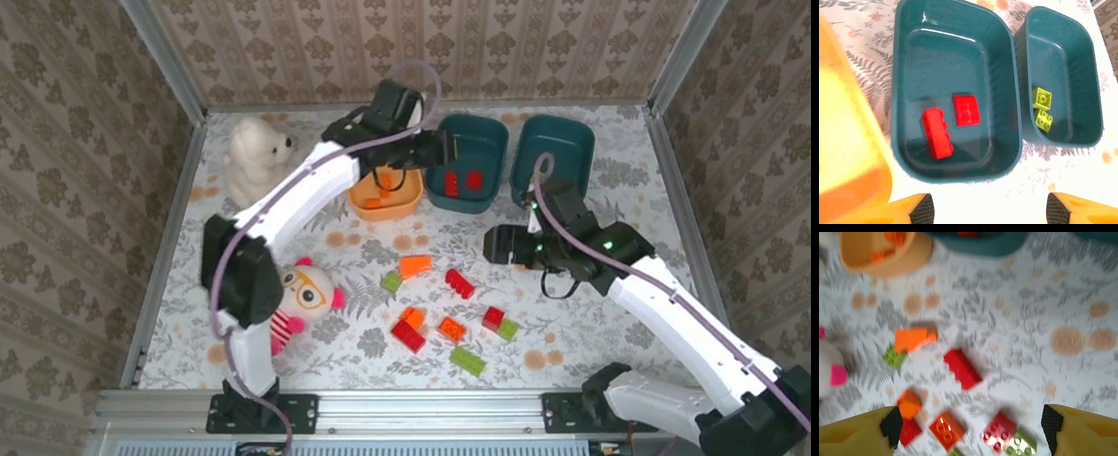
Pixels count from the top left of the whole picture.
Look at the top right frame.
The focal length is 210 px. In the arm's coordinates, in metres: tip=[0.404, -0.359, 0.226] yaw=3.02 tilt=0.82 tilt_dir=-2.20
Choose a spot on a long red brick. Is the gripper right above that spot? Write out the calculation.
Long red brick: pixel (936, 132)
Spot straight below the gripper: (917, 186)
Error right in the picture ≈ 0.015 m
Error up in the picture ≈ 0.067 m
Picture right, in the arm's axes = (cos(yaw), sin(yaw)) = (cos(3.02), sin(3.02)) = (-0.993, 0.121)
Picture up, in the arm's axes = (-sin(yaw), cos(yaw)) = (-0.121, -0.993)
Move = error right · picture right + error up · picture up = 0.015 · (-0.993, 0.121) + 0.067 · (-0.121, -0.993) = (-0.023, -0.065) m
New position = tip + move = (0.404, -0.359) + (-0.023, -0.065) = (0.381, -0.424) m
Distance to move = √((-0.023)² + (-0.065)²) = 0.069 m
Lined up (within 0.02 m)? 0.069 ≥ 0.02, so no
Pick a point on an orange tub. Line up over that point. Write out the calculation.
Orange tub: pixel (847, 131)
Spot straight below the gripper: (917, 186)
Error right in the picture ≈ -0.088 m
Error up in the picture ≈ 0.066 m
Picture right, in the arm's axes = (cos(yaw), sin(yaw)) = (cos(3.02), sin(3.02)) = (-0.993, 0.121)
Picture up, in the arm's axes = (-sin(yaw), cos(yaw)) = (-0.121, -0.993)
Move = error right · picture right + error up · picture up = -0.088 · (-0.993, 0.121) + 0.066 · (-0.121, -0.993) = (0.079, -0.076) m
New position = tip + move = (0.404, -0.359) + (0.079, -0.076) = (0.483, -0.435) m
Distance to move = √(0.079² + (-0.076)²) = 0.110 m
Lined up to begin with (within 0.02 m)? 0.110 ≥ 0.02, so no
